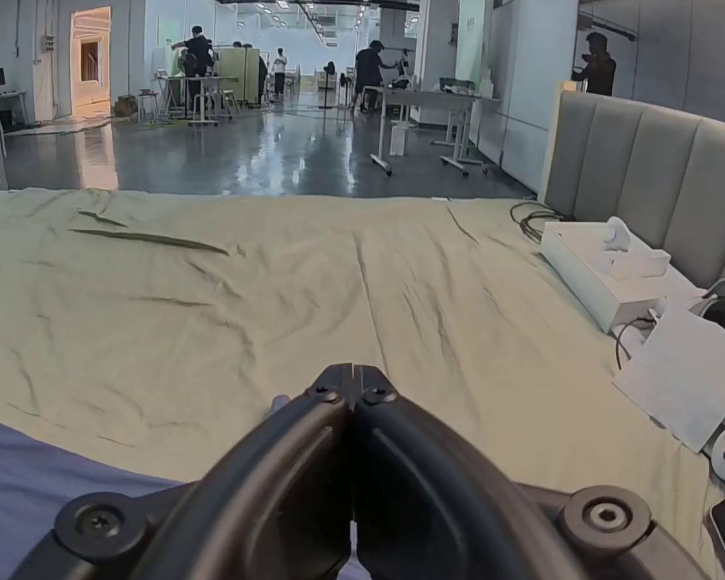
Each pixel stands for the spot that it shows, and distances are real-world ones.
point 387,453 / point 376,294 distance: 0.497 m
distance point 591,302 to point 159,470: 0.636 m
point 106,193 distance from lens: 0.860 m
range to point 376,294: 0.574 m
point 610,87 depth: 3.037 m
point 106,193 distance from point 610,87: 4.549 m
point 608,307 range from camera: 0.502 m
